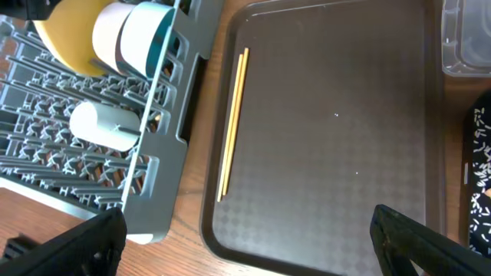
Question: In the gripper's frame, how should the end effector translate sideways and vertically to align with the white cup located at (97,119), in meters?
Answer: The in-plane displacement from the gripper axis to the white cup located at (97,119) amounts to 0.217 meters to the left and 0.058 meters down.

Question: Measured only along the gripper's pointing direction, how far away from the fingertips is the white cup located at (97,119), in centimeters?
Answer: Looks like 27.1 centimeters.

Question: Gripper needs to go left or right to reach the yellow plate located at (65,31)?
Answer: My answer: left.

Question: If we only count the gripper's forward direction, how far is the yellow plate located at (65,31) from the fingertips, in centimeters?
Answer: 32.1 centimeters or so.

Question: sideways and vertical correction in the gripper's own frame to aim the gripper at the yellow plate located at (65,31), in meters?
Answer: You'd move 0.264 meters to the left and 0.062 meters up.

